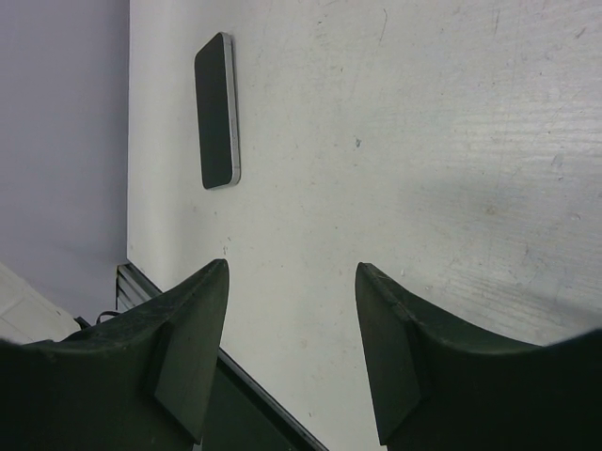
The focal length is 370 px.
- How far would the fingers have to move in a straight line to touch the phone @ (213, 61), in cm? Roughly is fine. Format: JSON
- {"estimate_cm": 29}
